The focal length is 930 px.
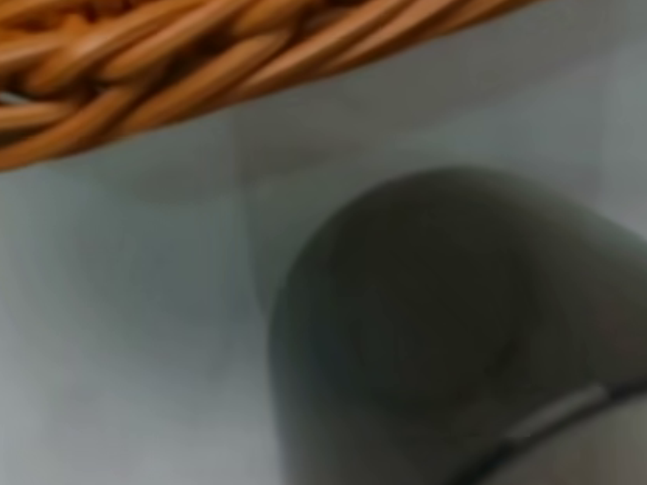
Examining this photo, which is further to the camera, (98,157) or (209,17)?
(98,157)

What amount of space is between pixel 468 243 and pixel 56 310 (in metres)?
0.075

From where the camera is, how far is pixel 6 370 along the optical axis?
16.9 centimetres

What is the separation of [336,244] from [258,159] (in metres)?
0.021

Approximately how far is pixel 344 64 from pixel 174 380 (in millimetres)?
96

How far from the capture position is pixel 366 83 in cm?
16.2

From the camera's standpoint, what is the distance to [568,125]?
0.170 meters

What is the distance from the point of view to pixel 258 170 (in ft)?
0.539

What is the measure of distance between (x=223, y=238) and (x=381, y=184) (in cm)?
3.0

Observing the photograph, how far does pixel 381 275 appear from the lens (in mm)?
170

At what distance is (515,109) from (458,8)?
0.254 ft

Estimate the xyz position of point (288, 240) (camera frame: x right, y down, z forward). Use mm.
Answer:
(-6, 0, 169)

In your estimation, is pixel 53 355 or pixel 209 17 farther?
pixel 53 355

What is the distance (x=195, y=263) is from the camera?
6.60 inches

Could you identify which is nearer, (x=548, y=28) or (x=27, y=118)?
(x=27, y=118)

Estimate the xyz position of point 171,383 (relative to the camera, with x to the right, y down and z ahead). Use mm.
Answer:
(-28, 26, 174)

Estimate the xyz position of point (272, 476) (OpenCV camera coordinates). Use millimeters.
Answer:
(-10, 45, 182)

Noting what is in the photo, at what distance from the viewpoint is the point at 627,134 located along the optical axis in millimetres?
172

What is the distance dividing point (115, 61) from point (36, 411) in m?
0.103

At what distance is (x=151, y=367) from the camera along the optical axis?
0.565ft

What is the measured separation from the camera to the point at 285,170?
0.541 feet
